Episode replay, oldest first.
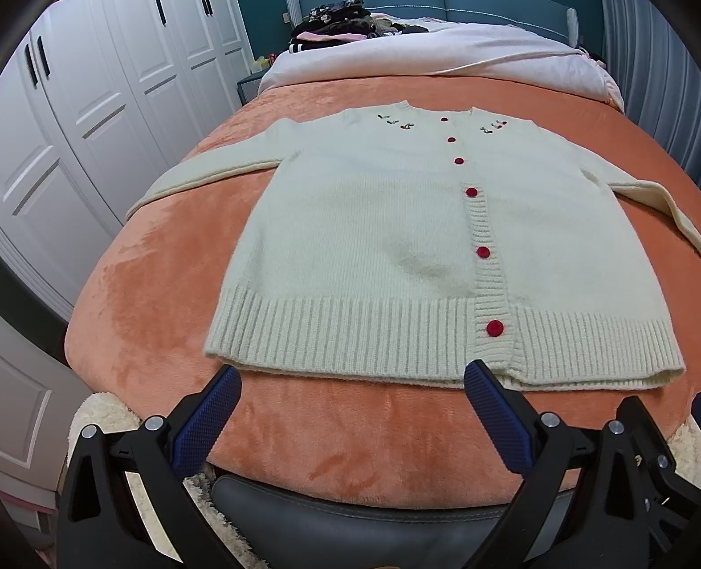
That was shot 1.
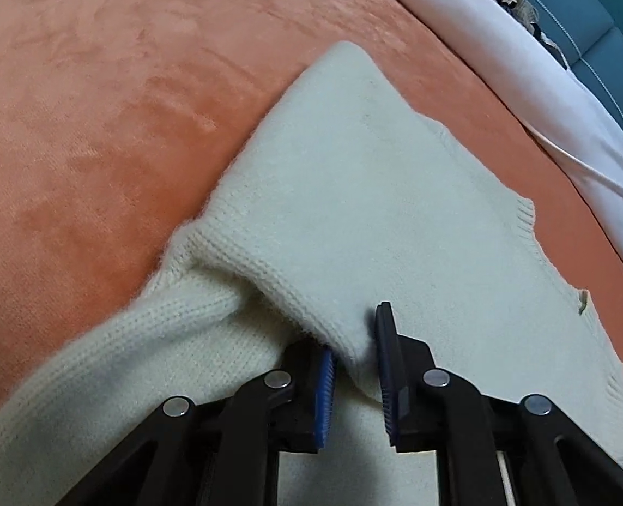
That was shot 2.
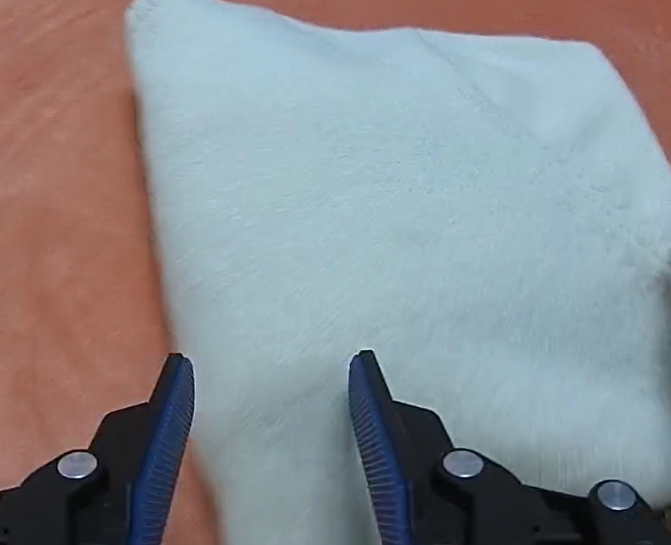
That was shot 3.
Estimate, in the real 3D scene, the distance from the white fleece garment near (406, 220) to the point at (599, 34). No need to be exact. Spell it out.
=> thirty-five centimetres
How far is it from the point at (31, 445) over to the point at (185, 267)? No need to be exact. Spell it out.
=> ten centimetres
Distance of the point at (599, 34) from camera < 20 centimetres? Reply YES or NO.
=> NO
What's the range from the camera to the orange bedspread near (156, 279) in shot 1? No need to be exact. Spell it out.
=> twenty-seven centimetres
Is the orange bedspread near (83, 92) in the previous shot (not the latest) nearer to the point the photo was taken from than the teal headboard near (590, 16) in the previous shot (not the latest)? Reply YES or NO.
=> YES
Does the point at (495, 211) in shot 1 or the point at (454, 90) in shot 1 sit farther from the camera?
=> the point at (454, 90) in shot 1
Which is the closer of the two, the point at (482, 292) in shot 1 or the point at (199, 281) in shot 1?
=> the point at (482, 292) in shot 1
